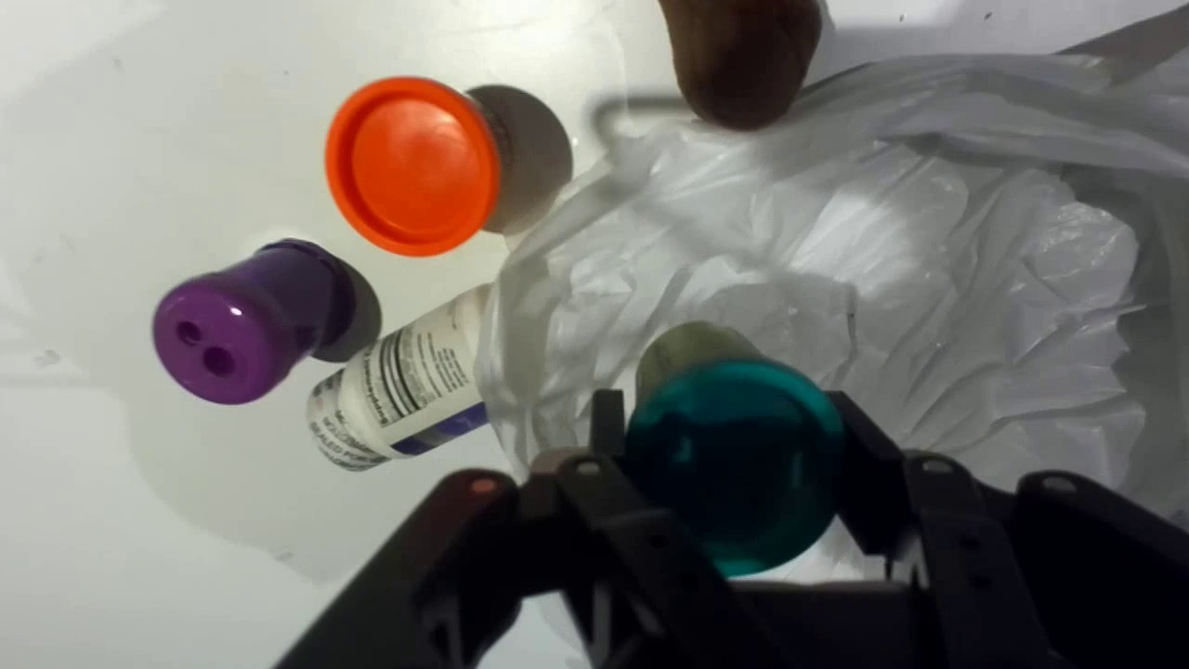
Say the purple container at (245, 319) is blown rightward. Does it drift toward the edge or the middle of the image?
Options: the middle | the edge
the middle
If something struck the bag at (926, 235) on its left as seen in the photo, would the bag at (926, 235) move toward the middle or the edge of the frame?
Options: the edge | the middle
the edge
